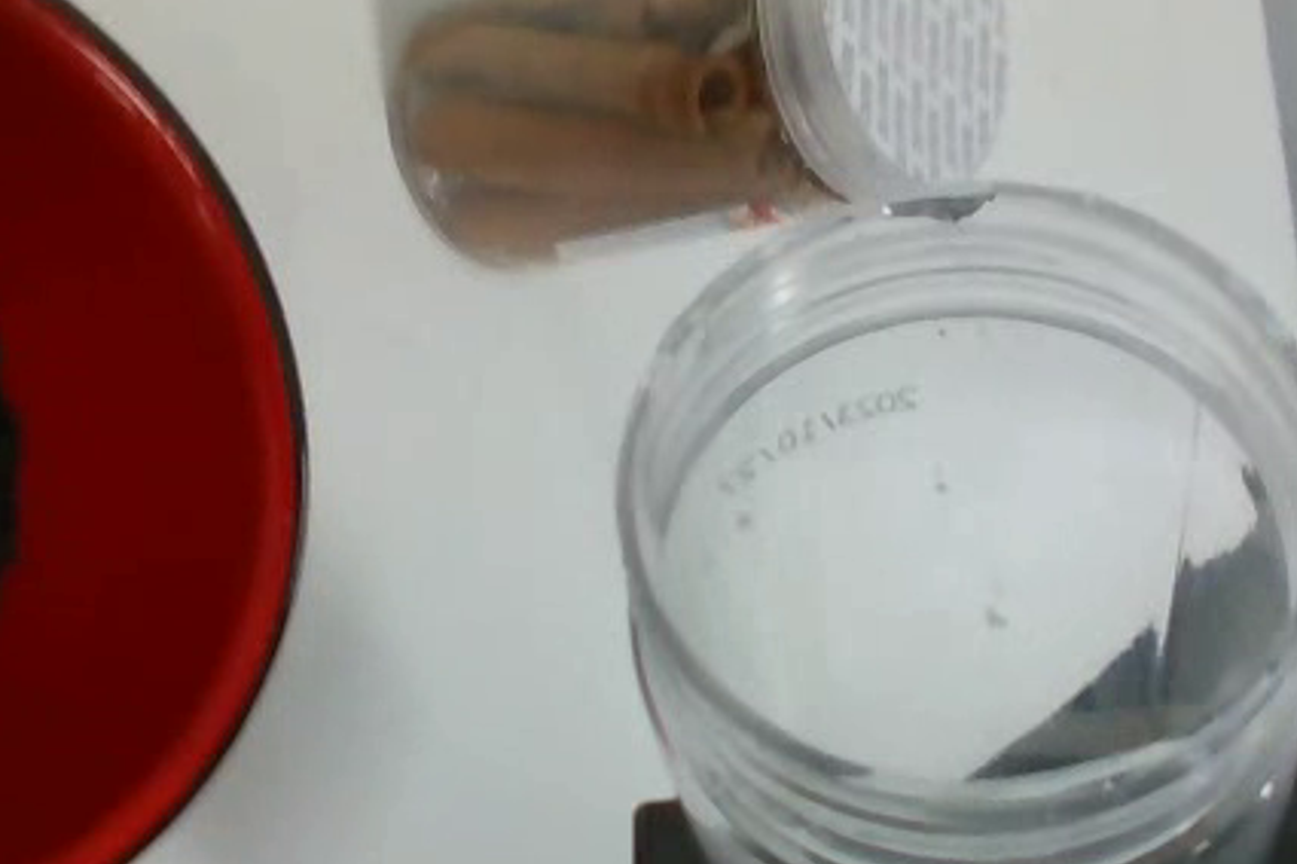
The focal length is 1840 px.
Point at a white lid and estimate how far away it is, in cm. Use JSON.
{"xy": [880, 16], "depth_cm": 34.5}
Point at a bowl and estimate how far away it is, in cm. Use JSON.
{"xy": [108, 685], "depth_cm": 31.0}
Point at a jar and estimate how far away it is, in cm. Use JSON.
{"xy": [697, 74], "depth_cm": 35.6}
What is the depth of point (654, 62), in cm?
36.3
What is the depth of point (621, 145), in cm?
37.3
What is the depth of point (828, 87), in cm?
33.7
